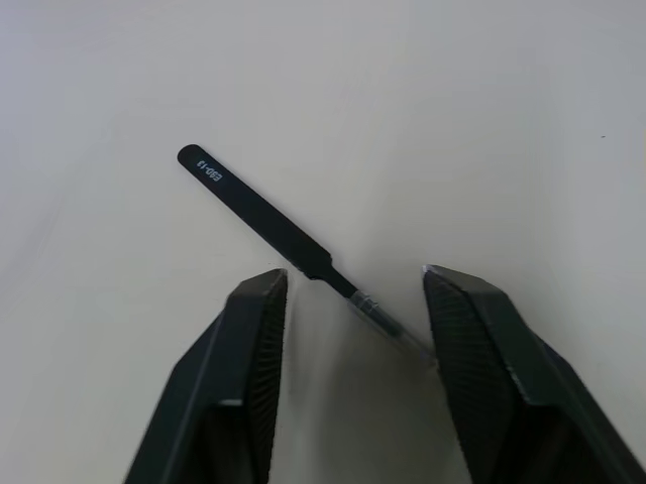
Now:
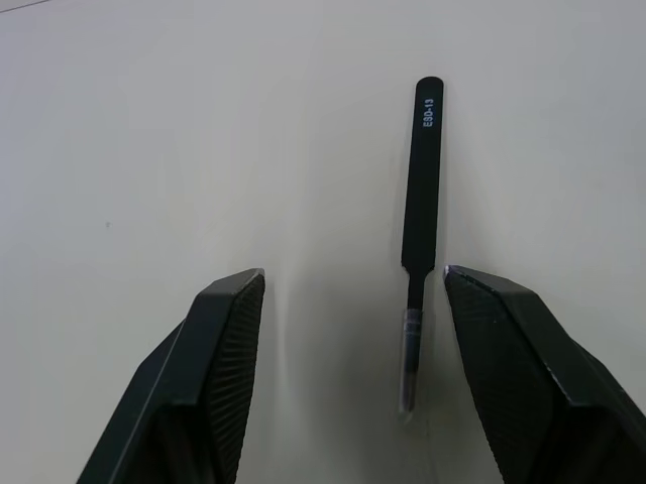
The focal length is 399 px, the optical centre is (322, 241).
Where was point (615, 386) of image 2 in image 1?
on the gripper
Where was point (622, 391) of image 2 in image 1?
on the gripper
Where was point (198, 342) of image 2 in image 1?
on the gripper
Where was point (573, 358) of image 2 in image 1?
on the gripper
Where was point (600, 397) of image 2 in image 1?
on the gripper
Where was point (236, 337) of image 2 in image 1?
on the gripper
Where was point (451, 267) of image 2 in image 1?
on the gripper
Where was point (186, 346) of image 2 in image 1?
on the gripper
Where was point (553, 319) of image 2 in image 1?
on the gripper
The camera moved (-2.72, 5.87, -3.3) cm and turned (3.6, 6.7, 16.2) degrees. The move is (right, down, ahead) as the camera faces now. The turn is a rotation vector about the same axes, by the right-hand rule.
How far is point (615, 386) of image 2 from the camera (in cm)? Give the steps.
In image 1: it moves with the camera, so can't triangulate
Depth ~ 5.9 cm
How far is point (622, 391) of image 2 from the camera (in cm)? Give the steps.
In image 1: it moves with the camera, so can't triangulate
Depth ~ 5.8 cm
